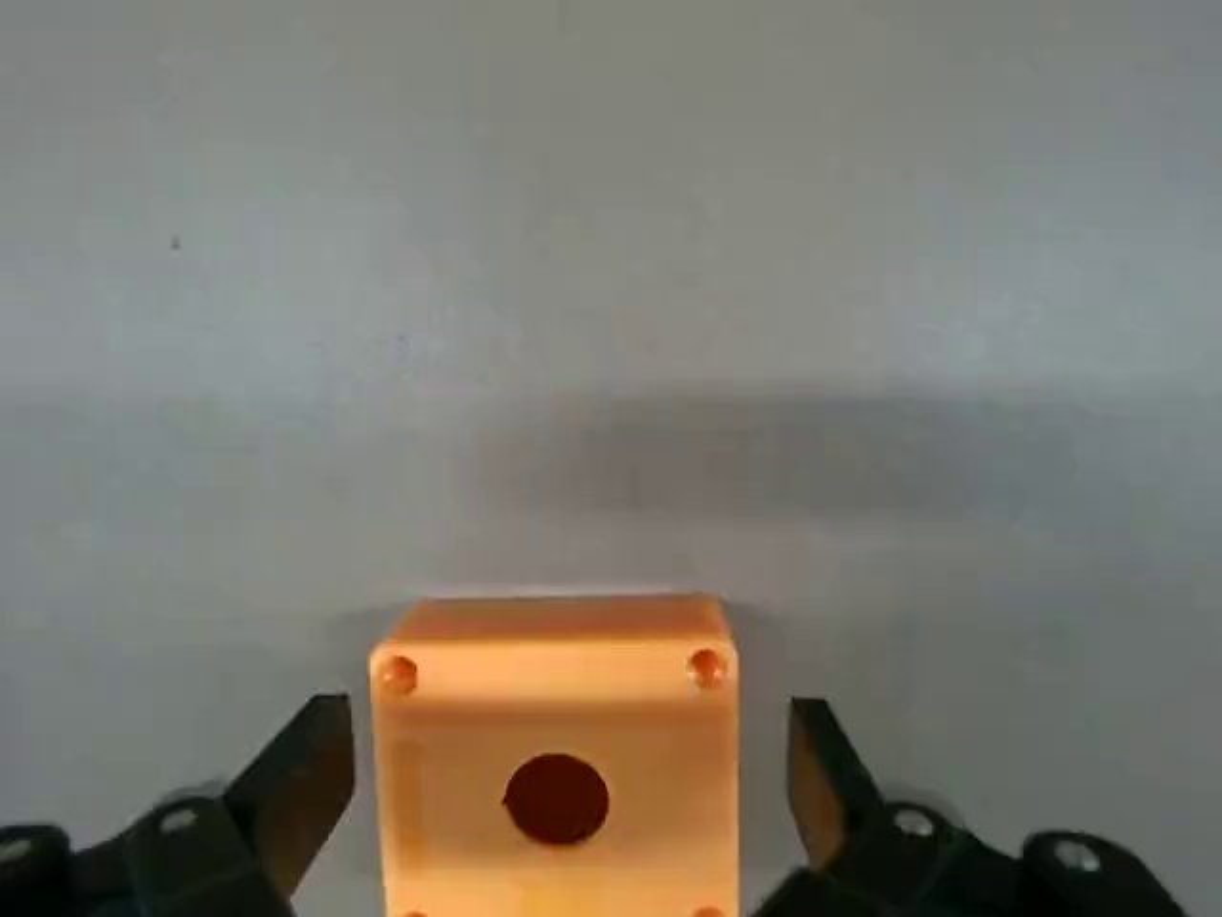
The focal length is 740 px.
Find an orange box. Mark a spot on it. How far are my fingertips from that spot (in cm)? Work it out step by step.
Where the fingertips would meet: pixel (575, 709), depth ≈ 15.6 cm
Orange box: pixel (554, 755), depth ≈ 15.7 cm
Ahead = object depth - fingertip depth = 15.7 - 15.6 = 0.1 cm
Right of the fingertips ≈ -0.4 cm
Down from the fingertips ≈ 1.0 cm
Distance = √(ahead² + right² + down²) = √(0.1² + (-0.4)² + 1.0²) = 1.1 cm
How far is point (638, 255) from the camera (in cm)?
17.6
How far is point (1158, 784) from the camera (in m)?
0.193
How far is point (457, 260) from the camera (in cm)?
17.5
